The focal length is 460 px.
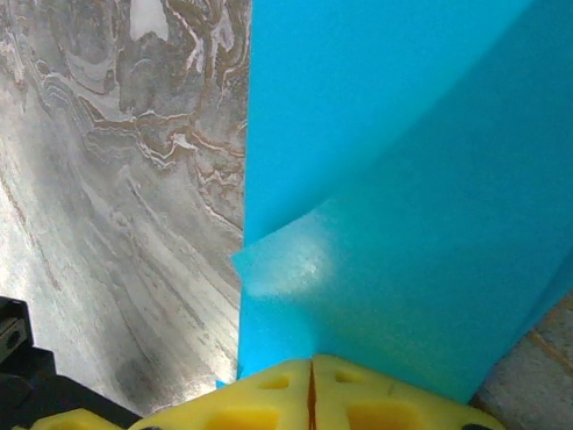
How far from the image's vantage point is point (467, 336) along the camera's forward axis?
0.069 m

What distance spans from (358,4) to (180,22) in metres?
0.056

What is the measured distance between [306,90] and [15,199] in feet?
0.806

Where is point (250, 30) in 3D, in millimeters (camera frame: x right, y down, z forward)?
(-7, -38, 94)

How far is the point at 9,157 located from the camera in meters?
0.261

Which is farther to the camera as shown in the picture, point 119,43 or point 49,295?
point 49,295

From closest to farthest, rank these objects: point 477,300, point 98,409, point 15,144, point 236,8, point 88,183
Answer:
point 477,300
point 236,8
point 98,409
point 88,183
point 15,144

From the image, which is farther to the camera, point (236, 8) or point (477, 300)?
point (236, 8)

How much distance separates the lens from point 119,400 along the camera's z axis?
0.650 ft

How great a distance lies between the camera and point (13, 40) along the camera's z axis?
8.56 inches

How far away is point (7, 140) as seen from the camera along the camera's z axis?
259 millimetres

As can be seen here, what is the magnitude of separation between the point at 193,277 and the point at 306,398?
65mm

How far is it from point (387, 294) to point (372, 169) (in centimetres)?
2.2

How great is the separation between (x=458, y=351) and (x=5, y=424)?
11.9 centimetres

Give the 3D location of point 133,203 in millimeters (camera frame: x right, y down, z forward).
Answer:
(-50, -4, 151)

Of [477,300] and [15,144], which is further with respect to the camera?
[15,144]

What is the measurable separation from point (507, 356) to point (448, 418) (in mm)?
13

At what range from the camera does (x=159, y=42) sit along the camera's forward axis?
0.395 feet

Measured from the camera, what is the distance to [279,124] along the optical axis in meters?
0.092

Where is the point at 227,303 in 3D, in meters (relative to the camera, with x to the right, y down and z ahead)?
(-0.015, 0.023, 0.120)

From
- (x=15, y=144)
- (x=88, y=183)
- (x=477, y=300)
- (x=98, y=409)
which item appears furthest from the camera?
(x=15, y=144)

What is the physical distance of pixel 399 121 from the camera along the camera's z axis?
7.1 cm

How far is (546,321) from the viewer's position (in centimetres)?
6.0
